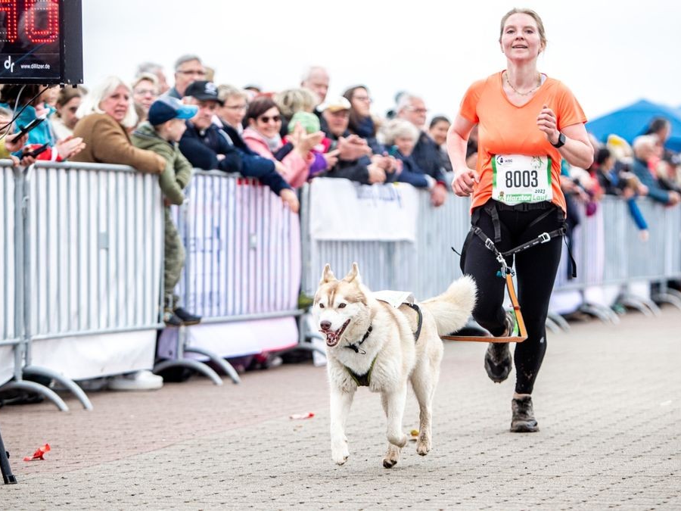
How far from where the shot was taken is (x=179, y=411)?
935 cm

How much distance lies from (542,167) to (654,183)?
13308 mm

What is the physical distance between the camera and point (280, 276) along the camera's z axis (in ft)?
40.2

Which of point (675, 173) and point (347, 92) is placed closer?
point (347, 92)

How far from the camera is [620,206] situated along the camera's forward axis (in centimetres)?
1890

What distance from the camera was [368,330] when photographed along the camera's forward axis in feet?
21.8

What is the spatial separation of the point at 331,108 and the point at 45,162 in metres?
4.27

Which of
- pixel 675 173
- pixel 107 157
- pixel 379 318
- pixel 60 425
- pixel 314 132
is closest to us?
pixel 379 318

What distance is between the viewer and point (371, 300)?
264 inches

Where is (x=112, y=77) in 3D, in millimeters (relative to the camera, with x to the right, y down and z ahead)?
(-1769, -1380, 10655)

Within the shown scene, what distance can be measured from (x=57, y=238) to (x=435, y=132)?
6792mm

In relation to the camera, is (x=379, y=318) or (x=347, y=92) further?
(x=347, y=92)

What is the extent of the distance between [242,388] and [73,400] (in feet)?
4.69

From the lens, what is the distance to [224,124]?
1208 cm

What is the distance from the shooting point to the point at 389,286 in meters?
13.9

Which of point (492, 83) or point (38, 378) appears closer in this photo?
point (492, 83)

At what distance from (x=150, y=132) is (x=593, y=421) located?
4412 mm

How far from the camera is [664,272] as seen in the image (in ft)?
68.4

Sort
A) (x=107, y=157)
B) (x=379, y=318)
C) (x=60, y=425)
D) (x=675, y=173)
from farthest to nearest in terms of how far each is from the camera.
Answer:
(x=675, y=173) → (x=107, y=157) → (x=60, y=425) → (x=379, y=318)

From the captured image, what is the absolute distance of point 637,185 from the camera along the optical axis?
63.4 ft

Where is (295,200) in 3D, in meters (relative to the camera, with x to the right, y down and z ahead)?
(-0.39, -0.47, 11.77)

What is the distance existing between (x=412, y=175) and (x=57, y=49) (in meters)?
7.87

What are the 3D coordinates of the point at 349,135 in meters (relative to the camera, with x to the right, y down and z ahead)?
(0.09, -1.17, 13.41)
